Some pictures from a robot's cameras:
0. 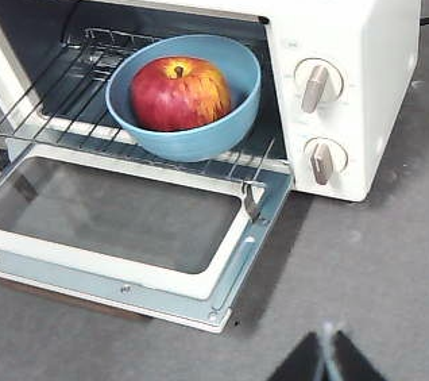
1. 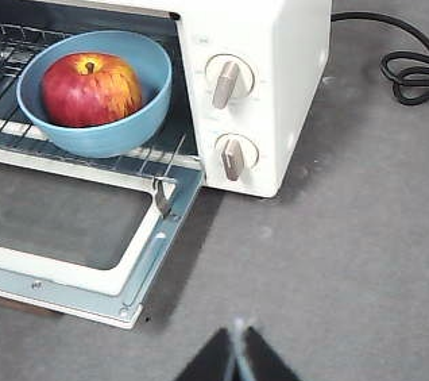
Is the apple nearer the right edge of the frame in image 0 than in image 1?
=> yes
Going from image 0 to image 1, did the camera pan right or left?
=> right
